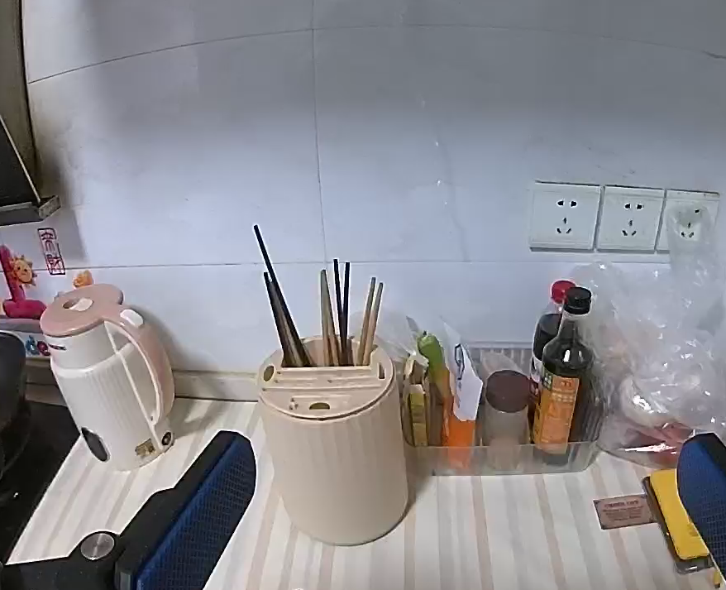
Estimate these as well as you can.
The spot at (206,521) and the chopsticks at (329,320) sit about 18.3 inches from each other.
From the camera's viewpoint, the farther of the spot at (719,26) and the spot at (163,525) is the spot at (719,26).
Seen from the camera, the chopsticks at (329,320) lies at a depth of 22.1 inches.
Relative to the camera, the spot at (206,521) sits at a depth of 3.8 inches.
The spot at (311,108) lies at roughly 22.8 inches from the camera.
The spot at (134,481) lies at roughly 25.4 inches from the camera.
